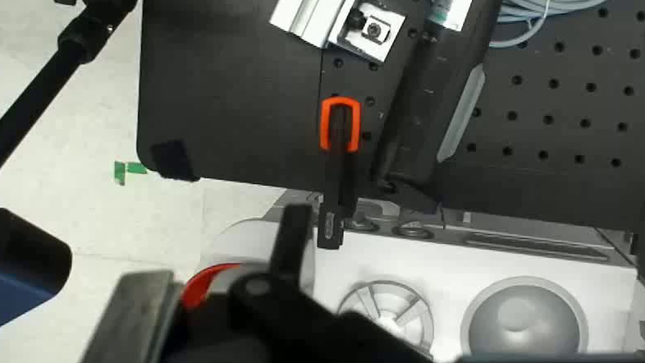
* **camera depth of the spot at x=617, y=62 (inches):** 16
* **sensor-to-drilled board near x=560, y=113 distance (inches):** 16
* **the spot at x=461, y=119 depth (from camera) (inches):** 16
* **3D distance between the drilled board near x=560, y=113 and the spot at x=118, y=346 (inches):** 15
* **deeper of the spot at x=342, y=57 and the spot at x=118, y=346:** spot at x=342, y=57
